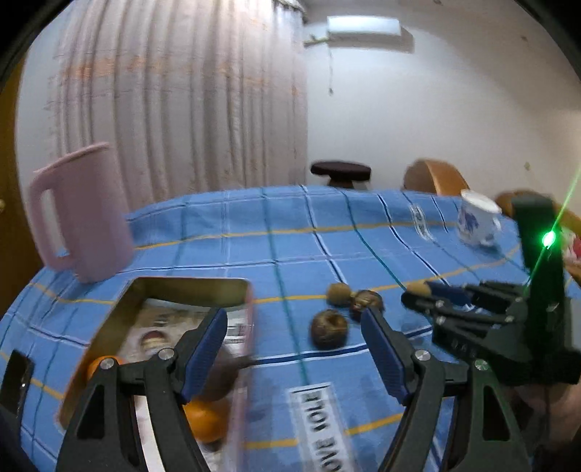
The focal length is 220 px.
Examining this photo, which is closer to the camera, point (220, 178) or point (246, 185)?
point (220, 178)

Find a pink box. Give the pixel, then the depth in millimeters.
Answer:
[189,287], 221 millimeters

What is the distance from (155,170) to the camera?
92.1 cm

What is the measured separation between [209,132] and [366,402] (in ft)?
4.79

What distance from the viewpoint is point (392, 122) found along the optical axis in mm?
2013

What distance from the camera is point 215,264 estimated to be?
31.6 cm

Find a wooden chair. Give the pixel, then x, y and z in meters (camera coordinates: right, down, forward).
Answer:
[432,176], at (0.891, -0.468, 1.164)

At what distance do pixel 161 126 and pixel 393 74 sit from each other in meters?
2.34

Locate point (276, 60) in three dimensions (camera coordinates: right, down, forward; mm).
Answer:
(-146, -1731, 1492)

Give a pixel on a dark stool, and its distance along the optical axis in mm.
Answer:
(341, 173), 1972 mm

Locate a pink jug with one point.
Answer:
(82, 214)

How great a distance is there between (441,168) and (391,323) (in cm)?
147.9

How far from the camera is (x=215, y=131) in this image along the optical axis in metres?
1.19

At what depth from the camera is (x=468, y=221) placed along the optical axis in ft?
1.17

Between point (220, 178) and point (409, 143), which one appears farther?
point (409, 143)

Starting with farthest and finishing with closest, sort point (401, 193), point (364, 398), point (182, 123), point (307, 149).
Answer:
point (307, 149)
point (182, 123)
point (401, 193)
point (364, 398)

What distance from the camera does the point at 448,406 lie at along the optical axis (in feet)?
0.40

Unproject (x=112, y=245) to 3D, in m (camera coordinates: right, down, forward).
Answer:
(-0.295, -0.008, 0.278)

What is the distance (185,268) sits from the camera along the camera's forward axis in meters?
0.31

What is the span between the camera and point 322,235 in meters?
0.38

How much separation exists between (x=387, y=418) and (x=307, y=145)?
270.2cm
